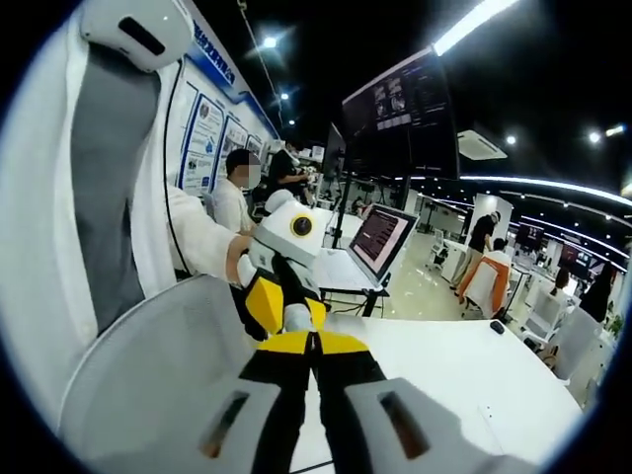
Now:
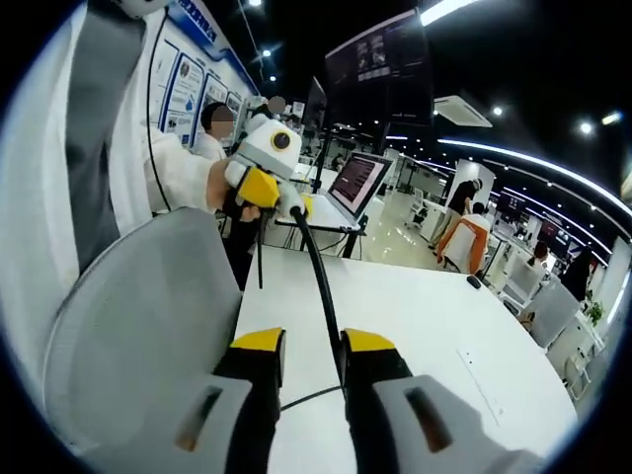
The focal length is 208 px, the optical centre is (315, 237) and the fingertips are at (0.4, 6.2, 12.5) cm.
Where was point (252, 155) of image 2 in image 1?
[269, 241]
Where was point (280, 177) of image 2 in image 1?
[300, 264]
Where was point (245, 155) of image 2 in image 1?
[262, 241]
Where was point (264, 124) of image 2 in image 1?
[283, 206]
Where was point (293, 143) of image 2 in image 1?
[315, 227]
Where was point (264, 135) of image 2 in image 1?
[282, 220]
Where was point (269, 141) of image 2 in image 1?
[288, 227]
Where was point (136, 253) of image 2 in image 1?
[154, 318]
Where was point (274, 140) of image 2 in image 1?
[293, 226]
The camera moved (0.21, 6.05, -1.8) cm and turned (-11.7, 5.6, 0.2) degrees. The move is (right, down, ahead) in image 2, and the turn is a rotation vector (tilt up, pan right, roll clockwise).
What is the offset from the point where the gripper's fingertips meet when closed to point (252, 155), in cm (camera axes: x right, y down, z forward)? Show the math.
Match in image 1: (269, 241)
Lens distortion: too large to triangulate
Depth by eye ≈ 23.4 cm
Right of the camera ≈ -7.8 cm
Down from the camera ≈ -10.0 cm
From the fingertips = (right, down, depth) − fingertips = (-7.8, -10.0, 23.4) − (0.4, 6.2, 12.5) = (-8.2, -16.2, 10.9) cm
Would closing now pinch that exact spot? no
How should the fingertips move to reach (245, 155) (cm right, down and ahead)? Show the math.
Match in image 1: (262, 241)
Lens distortion: too large to triangulate
Depth by eye ≈ 23.2 cm
Right of the camera ≈ -8.6 cm
Down from the camera ≈ -10.0 cm
From the fingertips = (right, down, depth) − fingertips = (-8.6, -10.0, 23.2) − (0.4, 6.2, 12.5) = (-9.0, -16.2, 10.7) cm
Would closing now pinch that exact spot? no
